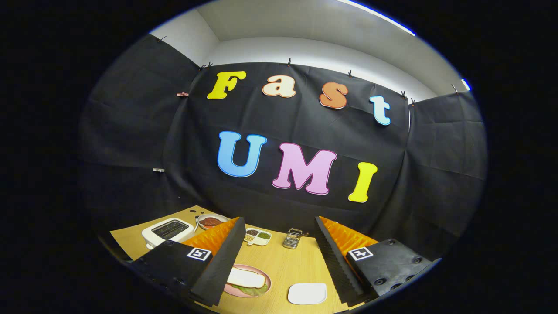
1. What's the range from the camera to the bowl near (211,221)?
0.709 m
2. which of the wooden table near (284,261) and the spot at (182,230) does the camera see from farther away
The wooden table near (284,261)
3. Taking the metal basket near (292,238) as the closer one, how much farther is the spot at (263,118)?
0.228 m
4. I'd like the distance from the camera to the small divided dish near (258,237).
0.664 m
5. Work out whether the spot at (244,244) or the spot at (296,82) is the more distant one.
The spot at (296,82)
6. Tell me the distance from the camera to the spot at (254,185).
0.865 m
